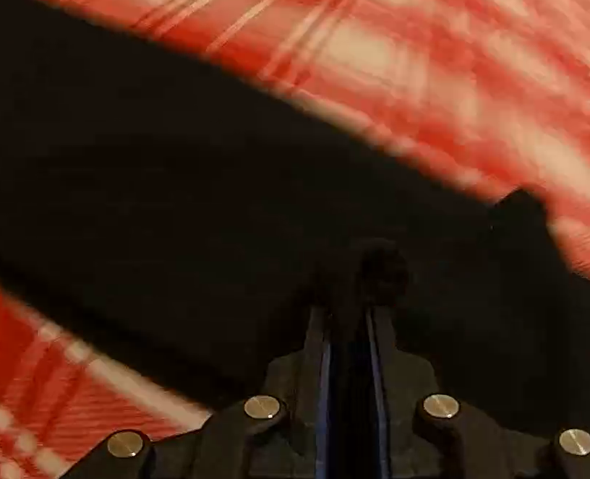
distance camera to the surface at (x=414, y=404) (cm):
8.2
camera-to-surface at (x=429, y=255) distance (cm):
17.0
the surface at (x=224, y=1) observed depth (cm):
28.9
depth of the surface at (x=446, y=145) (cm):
23.6
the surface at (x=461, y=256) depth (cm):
17.2
